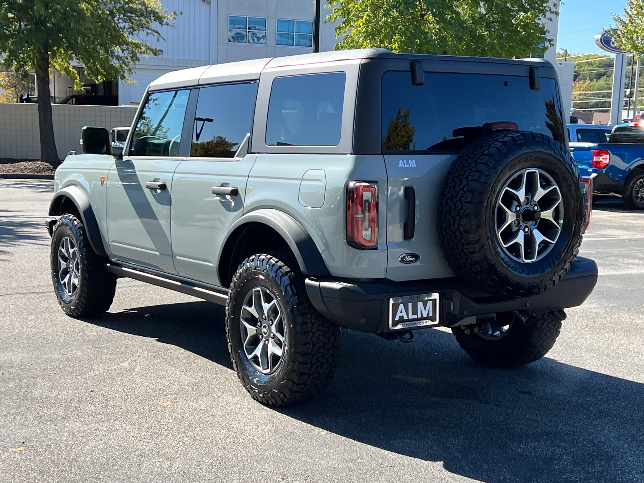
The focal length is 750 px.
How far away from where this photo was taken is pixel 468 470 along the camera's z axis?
142 inches

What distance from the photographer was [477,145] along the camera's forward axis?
3991 mm

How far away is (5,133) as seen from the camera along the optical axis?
88.4 ft

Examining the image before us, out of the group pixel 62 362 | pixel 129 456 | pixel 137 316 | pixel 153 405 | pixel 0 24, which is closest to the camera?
pixel 129 456

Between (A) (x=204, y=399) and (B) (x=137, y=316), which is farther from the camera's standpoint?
(B) (x=137, y=316)

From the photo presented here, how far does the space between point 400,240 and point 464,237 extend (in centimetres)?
34

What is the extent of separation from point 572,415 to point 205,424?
2.11m

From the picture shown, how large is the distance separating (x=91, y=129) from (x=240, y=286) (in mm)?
2491

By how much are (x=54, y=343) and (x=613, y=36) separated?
3268cm

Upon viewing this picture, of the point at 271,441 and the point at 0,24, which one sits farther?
the point at 0,24

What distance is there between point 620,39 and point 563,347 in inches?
1155

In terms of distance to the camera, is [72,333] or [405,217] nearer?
[405,217]

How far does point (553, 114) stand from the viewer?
15.6 ft

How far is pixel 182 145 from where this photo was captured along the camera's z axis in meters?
5.35

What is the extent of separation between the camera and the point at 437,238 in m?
4.09

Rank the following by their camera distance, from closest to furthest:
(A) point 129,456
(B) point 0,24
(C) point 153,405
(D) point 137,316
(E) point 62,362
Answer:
(A) point 129,456
(C) point 153,405
(E) point 62,362
(D) point 137,316
(B) point 0,24

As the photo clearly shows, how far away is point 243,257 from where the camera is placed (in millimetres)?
4860

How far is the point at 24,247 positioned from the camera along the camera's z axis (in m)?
9.97

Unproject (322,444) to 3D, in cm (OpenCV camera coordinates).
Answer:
(0, 105, 390)

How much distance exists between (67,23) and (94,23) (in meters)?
1.43

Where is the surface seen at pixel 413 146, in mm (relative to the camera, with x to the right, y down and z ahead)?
(496, -519, 4105)

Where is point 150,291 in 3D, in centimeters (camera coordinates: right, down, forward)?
(-178, 51, 781)

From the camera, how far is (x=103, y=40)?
75.2 ft
